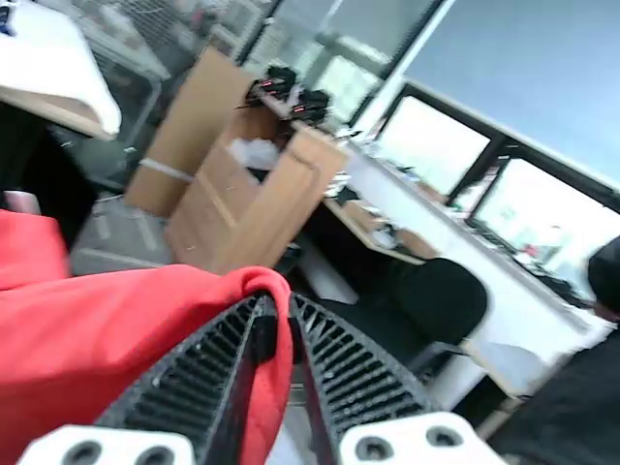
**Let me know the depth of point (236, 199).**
Looks like 1.81 metres.

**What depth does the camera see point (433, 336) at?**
Approximately 1.68 metres.

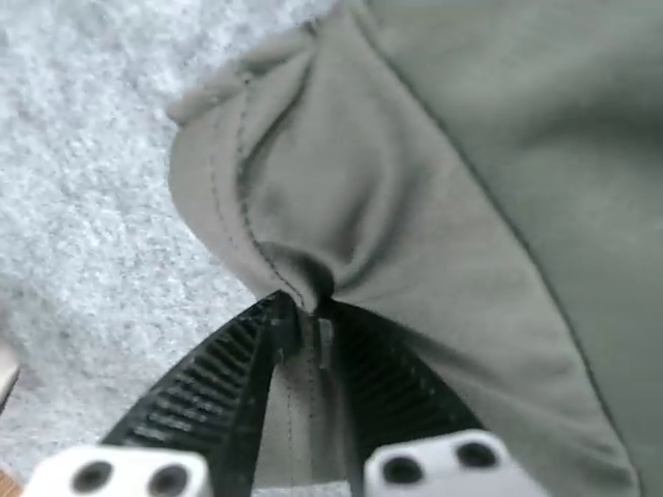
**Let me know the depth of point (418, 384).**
Looks like 0.09 metres.

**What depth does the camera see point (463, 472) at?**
Approximately 0.07 metres.

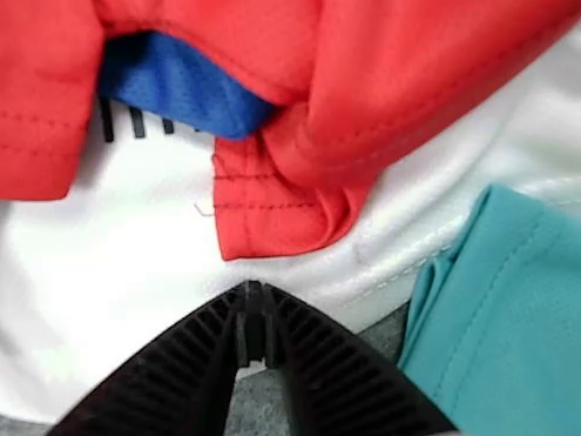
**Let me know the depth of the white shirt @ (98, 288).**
Looks like 0.12 metres.

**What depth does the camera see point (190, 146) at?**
Approximately 0.11 metres.

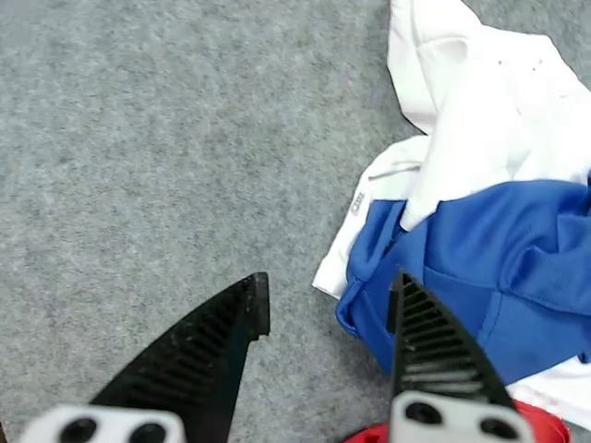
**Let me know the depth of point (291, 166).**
Looks like 0.25 metres.

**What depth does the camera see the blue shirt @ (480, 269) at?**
Approximately 0.19 metres.

